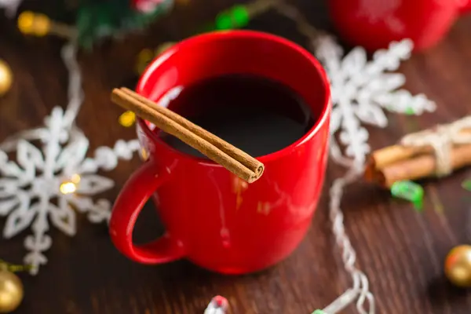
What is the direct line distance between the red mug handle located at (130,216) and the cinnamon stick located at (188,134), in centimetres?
Around 4.3 cm, point to point.

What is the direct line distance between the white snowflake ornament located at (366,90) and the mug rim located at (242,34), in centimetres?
Around 11.1 cm, point to point.

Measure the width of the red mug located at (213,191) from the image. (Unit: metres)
Looks like 0.084 m.

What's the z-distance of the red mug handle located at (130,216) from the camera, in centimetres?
The depth is 36.2 cm.

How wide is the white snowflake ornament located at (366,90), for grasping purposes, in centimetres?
I'd put it at 6.3 cm.

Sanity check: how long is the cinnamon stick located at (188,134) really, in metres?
I'd guess 0.072 m.

